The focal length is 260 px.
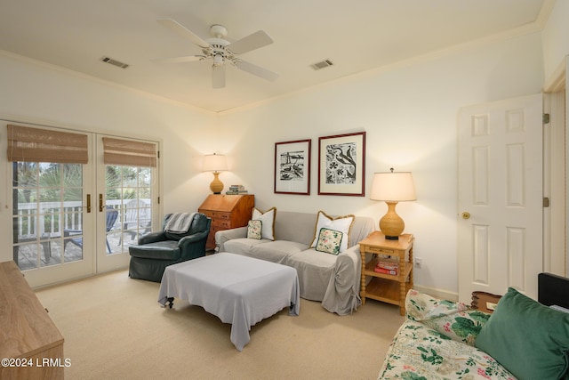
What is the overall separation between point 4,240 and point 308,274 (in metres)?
3.51

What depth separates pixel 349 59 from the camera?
3139mm

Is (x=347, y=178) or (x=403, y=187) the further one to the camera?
(x=347, y=178)

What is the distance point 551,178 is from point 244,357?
306cm

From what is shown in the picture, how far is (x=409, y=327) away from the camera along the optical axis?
4.94 ft

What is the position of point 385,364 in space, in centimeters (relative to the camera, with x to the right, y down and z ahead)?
(48, 82, 124)

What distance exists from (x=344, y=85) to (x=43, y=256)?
452 centimetres

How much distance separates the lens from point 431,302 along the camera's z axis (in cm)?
160

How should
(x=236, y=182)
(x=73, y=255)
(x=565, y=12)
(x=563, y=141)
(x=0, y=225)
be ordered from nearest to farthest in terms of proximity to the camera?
(x=565, y=12) → (x=563, y=141) → (x=0, y=225) → (x=73, y=255) → (x=236, y=182)

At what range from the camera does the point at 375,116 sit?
135 inches

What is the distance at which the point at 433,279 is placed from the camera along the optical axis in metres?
3.00

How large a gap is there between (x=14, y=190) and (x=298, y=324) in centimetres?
361

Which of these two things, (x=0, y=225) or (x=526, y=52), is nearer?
(x=526, y=52)

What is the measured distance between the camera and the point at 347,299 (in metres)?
2.63

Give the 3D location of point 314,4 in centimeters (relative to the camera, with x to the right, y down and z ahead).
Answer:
(25, -156, 221)

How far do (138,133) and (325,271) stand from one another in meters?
3.57

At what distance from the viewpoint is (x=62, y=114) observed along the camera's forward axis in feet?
11.2

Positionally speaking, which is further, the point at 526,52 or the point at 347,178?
the point at 347,178

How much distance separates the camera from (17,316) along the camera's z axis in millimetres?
1233

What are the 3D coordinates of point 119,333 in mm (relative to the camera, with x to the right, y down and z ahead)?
(-1431, 1242, 2281)

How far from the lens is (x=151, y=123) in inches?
172

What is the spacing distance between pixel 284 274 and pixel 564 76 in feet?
9.08

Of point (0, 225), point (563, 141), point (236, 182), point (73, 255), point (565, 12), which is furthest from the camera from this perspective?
point (236, 182)
